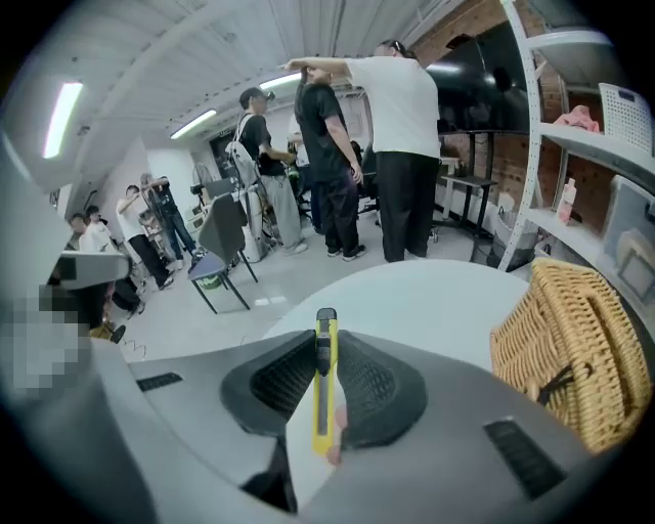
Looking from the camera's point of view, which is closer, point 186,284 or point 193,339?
point 193,339

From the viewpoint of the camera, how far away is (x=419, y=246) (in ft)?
3.832

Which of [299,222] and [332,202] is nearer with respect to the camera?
[332,202]

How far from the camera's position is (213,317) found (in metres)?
1.142

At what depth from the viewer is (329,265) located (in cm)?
142.5

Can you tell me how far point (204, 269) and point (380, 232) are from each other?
172.2 centimetres

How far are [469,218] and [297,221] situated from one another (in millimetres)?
1948

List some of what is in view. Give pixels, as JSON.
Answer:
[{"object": "yellow utility knife", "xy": [323, 381]}, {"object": "round white desk", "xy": [431, 298]}]

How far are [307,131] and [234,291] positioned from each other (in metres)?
1.246

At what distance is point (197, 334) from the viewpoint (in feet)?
3.335

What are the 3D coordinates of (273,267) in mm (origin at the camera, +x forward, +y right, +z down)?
(1575, -580, 61)

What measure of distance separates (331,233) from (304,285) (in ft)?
1.694

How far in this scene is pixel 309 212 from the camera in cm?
263.9

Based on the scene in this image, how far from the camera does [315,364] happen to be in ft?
0.320

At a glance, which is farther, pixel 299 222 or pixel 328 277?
pixel 299 222

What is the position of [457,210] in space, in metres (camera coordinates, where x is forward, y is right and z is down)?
(1.585, 1.650, -0.659)

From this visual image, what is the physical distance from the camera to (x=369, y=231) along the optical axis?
5.850ft

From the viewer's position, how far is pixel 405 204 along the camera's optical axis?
0.930 m
